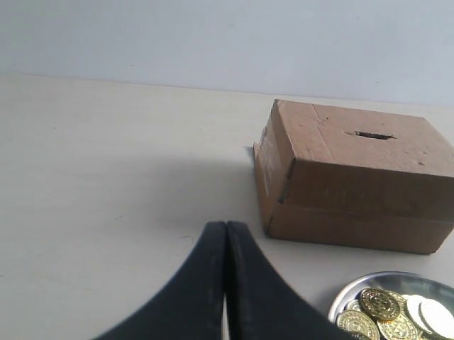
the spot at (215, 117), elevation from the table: 0.0 cm
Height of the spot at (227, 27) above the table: 12.2 cm
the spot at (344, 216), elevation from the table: 4.6 cm
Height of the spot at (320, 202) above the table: 6.1 cm
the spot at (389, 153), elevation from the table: 10.7 cm
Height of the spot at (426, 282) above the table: 1.5 cm
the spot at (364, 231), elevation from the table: 2.9 cm
